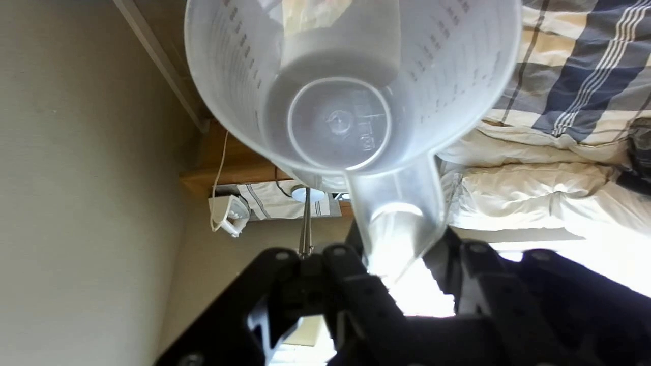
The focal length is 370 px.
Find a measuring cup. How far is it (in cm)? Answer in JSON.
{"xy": [347, 83], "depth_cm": 23.1}
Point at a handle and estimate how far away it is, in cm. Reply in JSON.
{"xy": [396, 196], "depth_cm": 15.1}
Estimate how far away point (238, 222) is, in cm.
151.8
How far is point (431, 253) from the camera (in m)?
0.145
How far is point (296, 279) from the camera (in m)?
0.123
